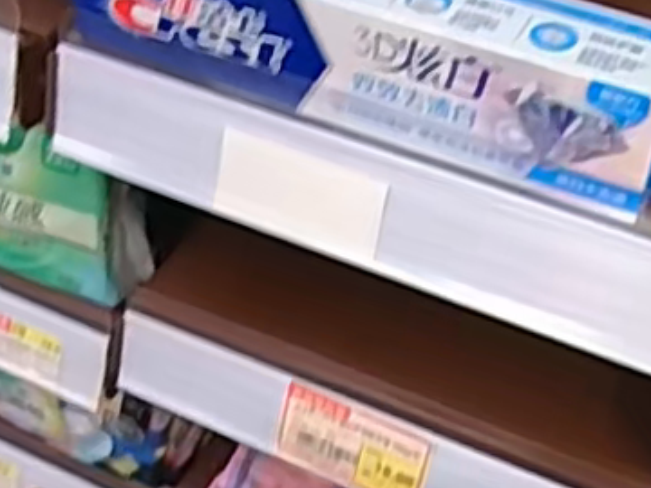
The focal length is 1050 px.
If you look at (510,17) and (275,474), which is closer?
(510,17)

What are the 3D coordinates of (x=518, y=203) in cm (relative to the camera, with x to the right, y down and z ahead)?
(6.3, -1.3, 34.0)

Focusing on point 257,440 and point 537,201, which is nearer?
point 537,201

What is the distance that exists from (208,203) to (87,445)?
0.965 feet

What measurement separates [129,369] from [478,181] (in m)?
0.239

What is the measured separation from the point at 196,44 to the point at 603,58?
144mm

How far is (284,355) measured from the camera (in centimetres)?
49.2

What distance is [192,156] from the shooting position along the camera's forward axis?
1.266 feet

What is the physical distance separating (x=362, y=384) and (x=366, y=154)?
164 millimetres

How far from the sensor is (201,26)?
0.364m

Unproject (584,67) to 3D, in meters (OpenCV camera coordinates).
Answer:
(0.077, -0.052, 0.304)

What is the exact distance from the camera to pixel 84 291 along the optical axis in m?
0.533

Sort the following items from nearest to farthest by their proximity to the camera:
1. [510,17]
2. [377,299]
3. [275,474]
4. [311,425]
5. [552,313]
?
[510,17] → [552,313] → [311,425] → [377,299] → [275,474]

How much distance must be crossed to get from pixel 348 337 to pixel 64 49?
0.208 meters

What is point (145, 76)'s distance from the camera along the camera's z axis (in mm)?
385

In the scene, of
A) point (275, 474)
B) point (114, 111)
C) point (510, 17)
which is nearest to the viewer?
point (510, 17)

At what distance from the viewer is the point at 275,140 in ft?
1.208

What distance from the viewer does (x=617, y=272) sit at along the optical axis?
0.342 meters

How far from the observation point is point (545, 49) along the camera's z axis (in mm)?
310

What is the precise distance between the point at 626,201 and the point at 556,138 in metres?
0.030

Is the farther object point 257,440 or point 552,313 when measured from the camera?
point 257,440

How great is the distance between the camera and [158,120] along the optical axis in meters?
0.389

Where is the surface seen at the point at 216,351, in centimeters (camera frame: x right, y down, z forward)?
(-5.0, 5.0, 49.1)
